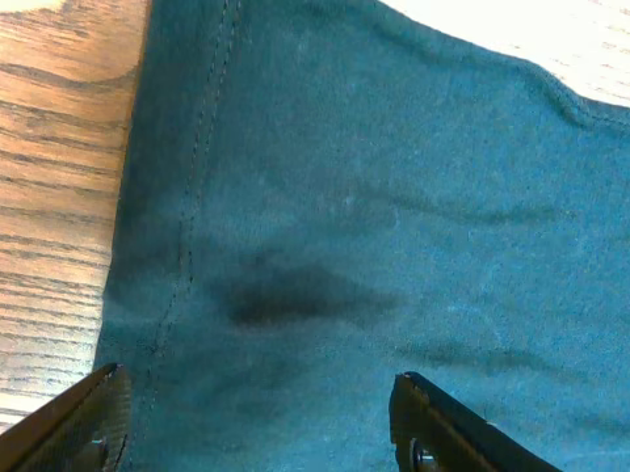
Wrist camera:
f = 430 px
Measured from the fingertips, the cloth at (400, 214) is 7.1 cm away.
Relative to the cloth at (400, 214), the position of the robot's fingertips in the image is lower.
